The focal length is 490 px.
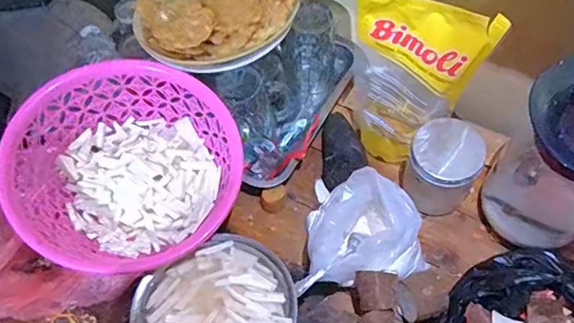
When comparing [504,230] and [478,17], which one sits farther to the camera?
[504,230]

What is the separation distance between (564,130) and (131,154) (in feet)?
1.633

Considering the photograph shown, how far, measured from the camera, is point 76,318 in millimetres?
617

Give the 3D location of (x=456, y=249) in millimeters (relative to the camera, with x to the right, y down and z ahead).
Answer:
(225, 117, 633)

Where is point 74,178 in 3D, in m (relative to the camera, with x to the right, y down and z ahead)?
(-0.267, 0.024, 0.641)

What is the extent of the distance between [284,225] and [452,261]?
227 millimetres

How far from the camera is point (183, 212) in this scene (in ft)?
2.038

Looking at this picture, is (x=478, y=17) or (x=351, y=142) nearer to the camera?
(x=478, y=17)

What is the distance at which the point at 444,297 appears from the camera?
0.560m

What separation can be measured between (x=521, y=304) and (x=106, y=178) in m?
0.511

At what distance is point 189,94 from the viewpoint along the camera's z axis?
0.649m

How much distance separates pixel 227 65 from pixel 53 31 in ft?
1.983

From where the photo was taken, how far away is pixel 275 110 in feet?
2.340

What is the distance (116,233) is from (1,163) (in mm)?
144

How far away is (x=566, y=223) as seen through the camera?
57.8cm

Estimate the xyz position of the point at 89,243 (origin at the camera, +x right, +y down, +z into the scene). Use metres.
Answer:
(-0.240, 0.101, 0.614)

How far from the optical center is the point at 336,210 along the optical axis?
0.573 meters

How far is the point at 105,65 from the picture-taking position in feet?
2.086

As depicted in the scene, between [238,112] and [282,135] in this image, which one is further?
[282,135]

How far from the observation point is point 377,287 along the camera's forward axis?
53.9 cm

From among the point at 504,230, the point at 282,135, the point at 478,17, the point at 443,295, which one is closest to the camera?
the point at 478,17

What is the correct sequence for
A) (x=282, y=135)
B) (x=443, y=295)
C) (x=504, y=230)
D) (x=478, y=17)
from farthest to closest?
(x=282, y=135)
(x=504, y=230)
(x=443, y=295)
(x=478, y=17)

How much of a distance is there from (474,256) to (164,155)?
422mm
